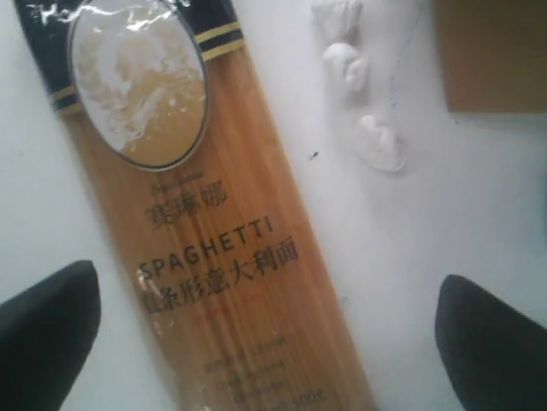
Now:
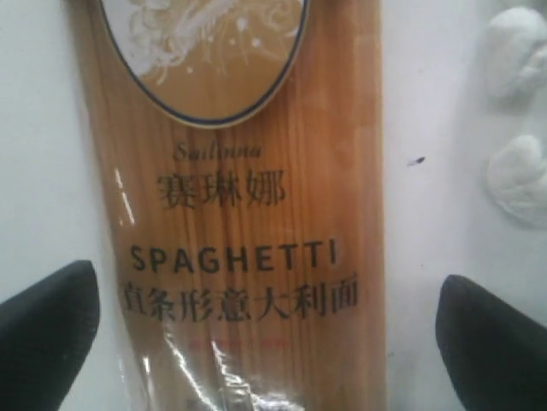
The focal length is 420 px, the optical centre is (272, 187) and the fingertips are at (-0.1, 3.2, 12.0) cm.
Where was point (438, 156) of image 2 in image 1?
[325, 148]
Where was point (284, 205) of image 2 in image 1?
[228, 202]
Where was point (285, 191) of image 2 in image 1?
[226, 193]
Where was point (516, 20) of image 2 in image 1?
[333, 51]
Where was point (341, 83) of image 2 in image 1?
[242, 118]
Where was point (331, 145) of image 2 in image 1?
[247, 156]
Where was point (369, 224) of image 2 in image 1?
[289, 199]
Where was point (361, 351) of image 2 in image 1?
[312, 289]
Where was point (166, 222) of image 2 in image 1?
[157, 239]
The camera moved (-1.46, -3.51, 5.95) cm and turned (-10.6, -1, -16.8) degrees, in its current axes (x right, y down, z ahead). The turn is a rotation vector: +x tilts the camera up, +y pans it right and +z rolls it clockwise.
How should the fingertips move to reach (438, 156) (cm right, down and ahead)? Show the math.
Same point in image 1: (325, 148)
Lens distortion: small
With the camera's turn undone = (325, 148) rotated by (10.6, 1, 16.8) degrees = (355, 87)
Disparity in x = 355 − 438 = -83 px
Pixels from centre = 355 − 272 = 83 px
Depth = (focal length × move right − pixels from centre × move ahead) ÷ disparity = (420 × (-1.46) − 83 × 5.95) ÷ (-83) = (-613.2 − 493.85) ÷ (-83) = -1107.05 ÷ (-83) = 13.3 cm
Right of the camera = (x − centre x) × depth ÷ focal length = (438 − 272) × 13.3 ÷ 420 = 5.3 cm
Down from the camera = (y − centre y) × depth ÷ focal length = (156 − 187) × 13.3 ÷ 420 = -1.0 cm
From the fingertips = (right, down, depth) − fingertips = (5.3, -1.0, 13.3) − (-0.1, 3.2, 12.0) = (5.4, -4.2, 1.3) cm
Between the fingers? no
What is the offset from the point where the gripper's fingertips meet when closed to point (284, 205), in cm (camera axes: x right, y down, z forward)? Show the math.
Same point in image 1: (228, 202)
Lens distortion: small
With the camera's turn undone = (228, 202) rotated by (10.6, 1, 16.8) degrees = (244, 112)
Disparity in y = 112 − 205 = -93 px
Pixels from centre = 112 − 187 = -75 px
Depth = (focal length × move down − pixels from centre × move ahead) ÷ disparity = (420 × (-3.51) − (-75) × 5.95) ÷ (-93) = (-1474.2 − (-446.25)) ÷ (-93) = -1027.95 ÷ (-93) = 11.1 cm
Right of the camera = (x − centre x) × depth ÷ focal length = (284 − 272) × 11.1 ÷ 420 = 0.3 cm
Down from the camera = (y − centre y) × depth ÷ focal length = (205 − 187) × 11.1 ÷ 420 = 0.5 cm
From the fingertips = (right, down, depth) − fingertips = (0.3, 0.5, 11.1) − (-0.1, 3.2, 12.0) = (0.4, -2.7, -0.9) cm
Between the fingers? no
